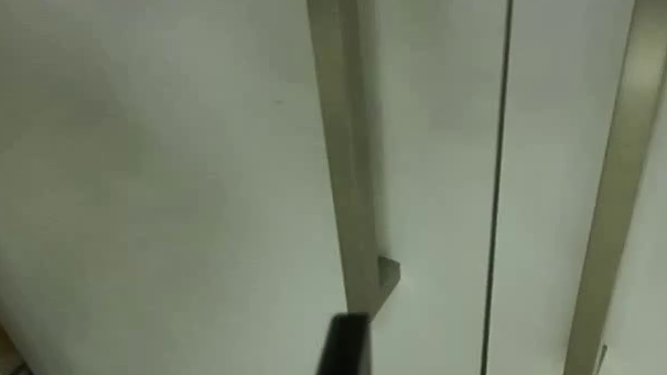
1. The silver bar handle @ (632, 130) is how far from the camera?
236 mm
2. In this image, which is closer: the spot at pixel (87, 130) or the spot at pixel (27, 239)?
the spot at pixel (87, 130)
3. Now determine: the spot at pixel (261, 191) or the spot at pixel (390, 126), which is farther from the camera?
the spot at pixel (261, 191)
4. I need the actual distance from the spot at pixel (27, 239) to the silver bar handle @ (632, 130), not the on-screen one.
501 mm
5. Depth to the spot at pixel (482, 213), please.
345 mm
6. What is the true 3D distance from the spot at pixel (482, 213) to the spot at pixel (261, 191)?
130 mm
